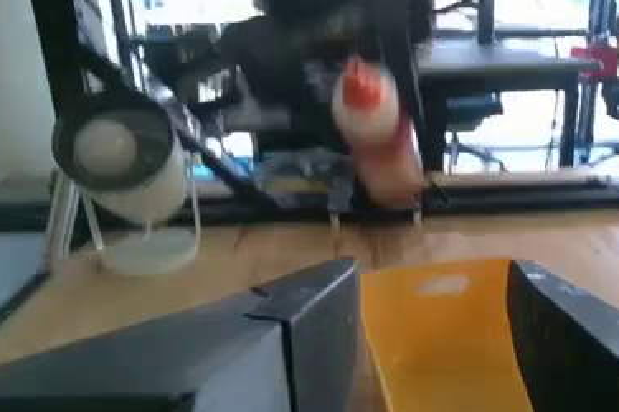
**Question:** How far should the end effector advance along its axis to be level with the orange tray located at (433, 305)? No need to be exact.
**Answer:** Around 0.28 m to go.

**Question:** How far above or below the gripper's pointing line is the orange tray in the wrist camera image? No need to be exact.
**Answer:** A correction of 0.19 m down.

